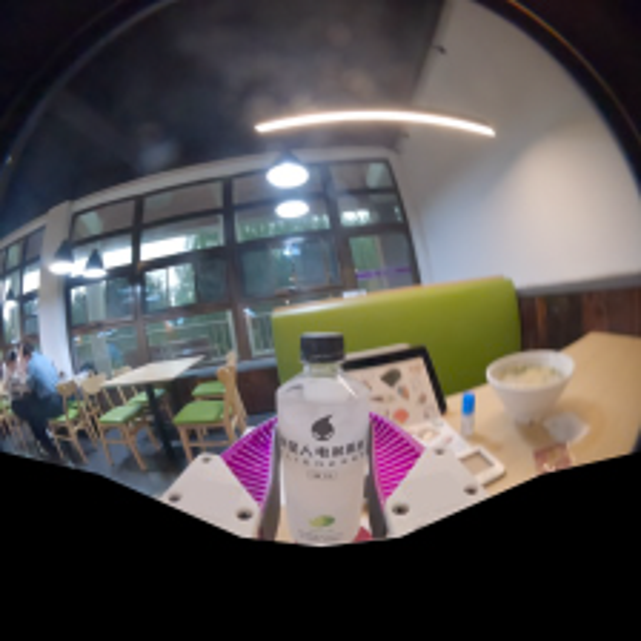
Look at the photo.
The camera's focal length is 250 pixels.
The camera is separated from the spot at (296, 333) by 108.5 cm.
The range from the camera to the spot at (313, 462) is 12.5 cm.
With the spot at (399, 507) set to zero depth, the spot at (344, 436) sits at 6.2 cm.
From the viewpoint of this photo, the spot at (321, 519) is 12.9 cm away.
